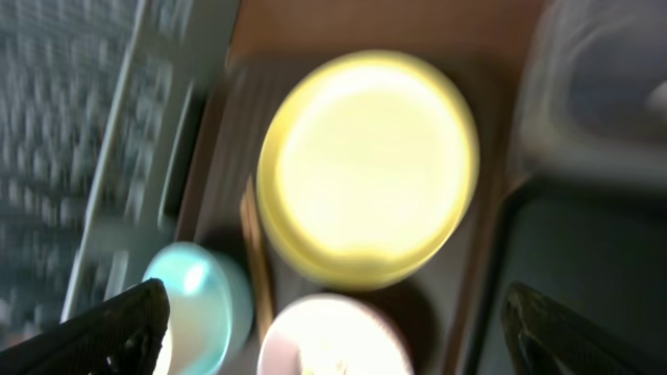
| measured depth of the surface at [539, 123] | 0.15 m |
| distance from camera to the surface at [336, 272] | 0.28 m |
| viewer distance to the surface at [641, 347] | 0.20 m |
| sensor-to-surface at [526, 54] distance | 0.25 m |
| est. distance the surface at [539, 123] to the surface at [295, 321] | 0.22 m |
